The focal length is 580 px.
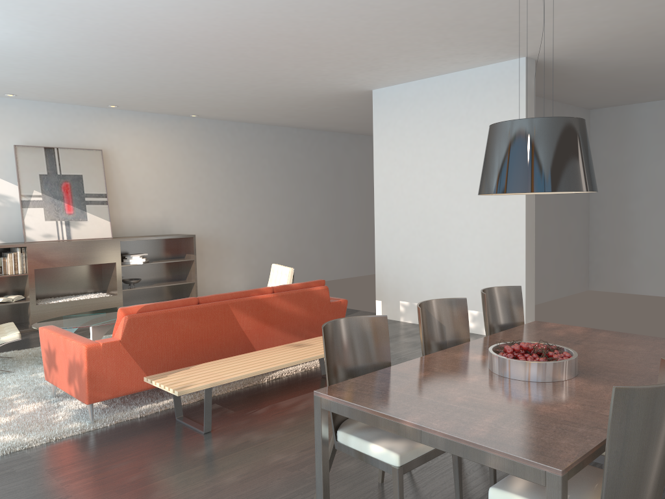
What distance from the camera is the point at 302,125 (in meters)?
11.1

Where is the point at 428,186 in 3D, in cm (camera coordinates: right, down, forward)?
(122, -73, 732)

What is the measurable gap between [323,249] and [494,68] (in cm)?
629

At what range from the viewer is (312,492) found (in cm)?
315

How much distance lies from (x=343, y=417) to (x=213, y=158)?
7.96 m

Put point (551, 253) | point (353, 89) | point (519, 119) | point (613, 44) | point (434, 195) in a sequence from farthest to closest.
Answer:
point (551, 253), point (353, 89), point (434, 195), point (613, 44), point (519, 119)

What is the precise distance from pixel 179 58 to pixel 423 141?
3.11 metres

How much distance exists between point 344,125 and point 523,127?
28.7 feet

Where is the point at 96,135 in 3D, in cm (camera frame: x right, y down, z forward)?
(-360, -166, 877)

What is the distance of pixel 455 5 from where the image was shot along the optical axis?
182 inches

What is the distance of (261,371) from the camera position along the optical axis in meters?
4.29

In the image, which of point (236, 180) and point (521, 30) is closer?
point (521, 30)

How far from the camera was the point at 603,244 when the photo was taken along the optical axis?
995cm

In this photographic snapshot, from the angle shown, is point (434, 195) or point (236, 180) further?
point (236, 180)

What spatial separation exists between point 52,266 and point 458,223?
17.6 ft

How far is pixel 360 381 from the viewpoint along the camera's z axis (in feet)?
9.12

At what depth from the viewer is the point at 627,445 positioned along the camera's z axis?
6.08ft

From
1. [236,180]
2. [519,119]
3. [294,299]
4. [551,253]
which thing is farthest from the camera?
[236,180]

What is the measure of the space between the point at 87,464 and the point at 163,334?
3.58 ft

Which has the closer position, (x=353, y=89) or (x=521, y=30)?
(x=521, y=30)

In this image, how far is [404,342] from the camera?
21.6 ft

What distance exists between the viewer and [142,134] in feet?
30.4

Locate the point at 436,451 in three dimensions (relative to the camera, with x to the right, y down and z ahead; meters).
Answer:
(0.48, 0.96, 2.68)
